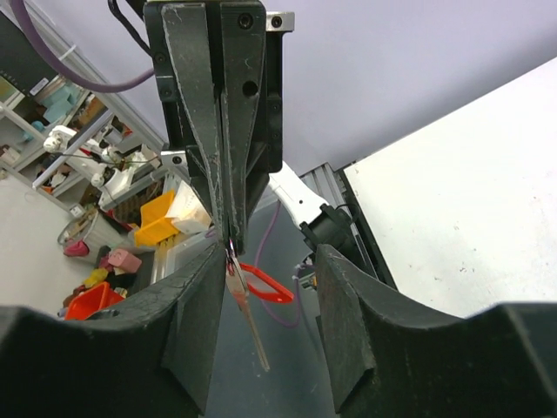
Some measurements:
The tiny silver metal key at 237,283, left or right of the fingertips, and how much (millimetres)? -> left: 15
